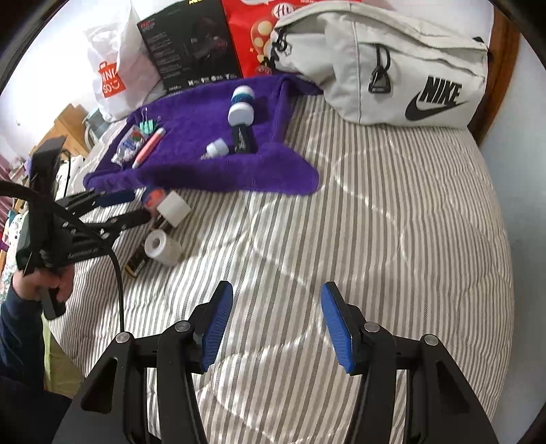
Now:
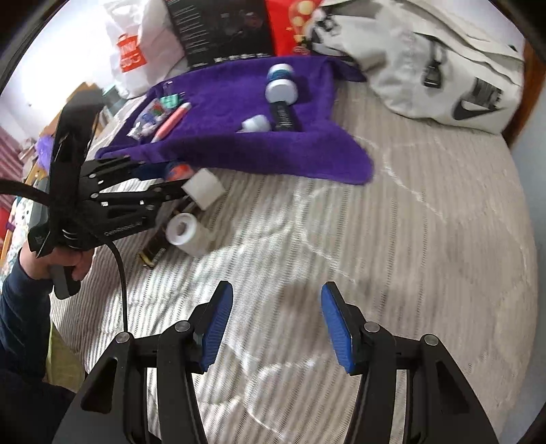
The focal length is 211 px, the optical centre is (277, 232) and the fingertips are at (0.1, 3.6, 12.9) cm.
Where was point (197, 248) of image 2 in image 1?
[171, 259]
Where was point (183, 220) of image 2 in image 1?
[157, 236]
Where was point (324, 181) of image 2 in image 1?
[274, 195]
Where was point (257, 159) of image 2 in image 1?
[216, 180]
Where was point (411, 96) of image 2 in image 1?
[359, 105]
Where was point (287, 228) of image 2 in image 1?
[242, 238]
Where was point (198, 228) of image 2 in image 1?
[169, 242]
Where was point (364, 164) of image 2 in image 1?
[311, 177]
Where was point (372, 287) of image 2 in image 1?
[316, 287]
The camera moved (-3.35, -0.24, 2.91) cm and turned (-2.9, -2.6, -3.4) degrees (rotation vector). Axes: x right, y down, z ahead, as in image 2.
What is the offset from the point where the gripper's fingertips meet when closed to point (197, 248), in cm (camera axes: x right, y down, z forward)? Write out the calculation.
Same point in image 1: (171, 259)
Lens distortion: too large to triangulate
Depth by eye ≈ 16.5 cm
Right of the camera ≈ -6.6 cm
Down from the camera ≈ 1.3 cm
From the fingertips = (right, down, depth) − fingertips = (-6.6, 1.3, 16.5) − (0.1, 3.6, 12.9) = (-6.7, -2.3, 3.6) cm
Is that point where the fingertips would close? no
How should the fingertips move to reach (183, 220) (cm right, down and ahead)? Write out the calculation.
Same point in image 1: (157, 236)
Lens distortion: too large to triangulate
Depth by eye ≈ 16.1 cm
Right of the camera ≈ -7.7 cm
Down from the camera ≈ -1.0 cm
From the fingertips = (right, down, depth) − fingertips = (-7.7, -1.0, 16.1) − (0.1, 3.6, 12.9) = (-7.8, -4.6, 3.2) cm
Is that point where the fingertips would close? no
